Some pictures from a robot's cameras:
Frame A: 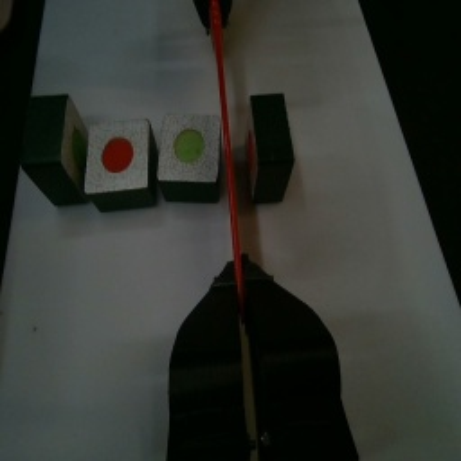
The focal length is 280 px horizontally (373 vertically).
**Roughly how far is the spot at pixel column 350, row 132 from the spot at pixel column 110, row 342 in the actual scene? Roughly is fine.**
17 cm.

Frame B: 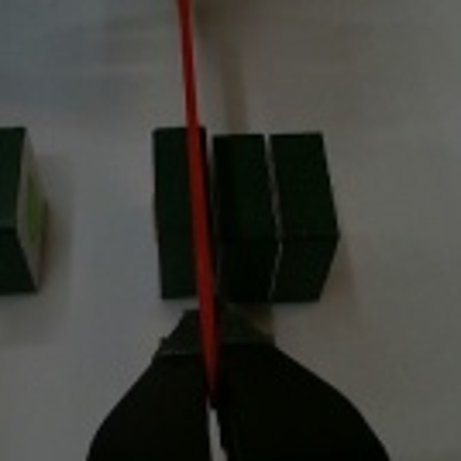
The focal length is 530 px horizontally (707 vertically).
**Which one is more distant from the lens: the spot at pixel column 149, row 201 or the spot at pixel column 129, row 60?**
The spot at pixel column 129, row 60.

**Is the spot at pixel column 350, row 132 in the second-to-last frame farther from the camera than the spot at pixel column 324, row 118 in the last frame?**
No.

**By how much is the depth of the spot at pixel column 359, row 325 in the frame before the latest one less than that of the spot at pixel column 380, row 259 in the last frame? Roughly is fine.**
8 cm.

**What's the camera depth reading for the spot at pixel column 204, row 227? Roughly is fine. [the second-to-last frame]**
15 cm.

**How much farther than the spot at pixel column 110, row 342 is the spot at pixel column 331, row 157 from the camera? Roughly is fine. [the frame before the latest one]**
3 cm.

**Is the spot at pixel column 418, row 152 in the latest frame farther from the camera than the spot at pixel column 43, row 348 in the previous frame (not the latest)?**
Yes.

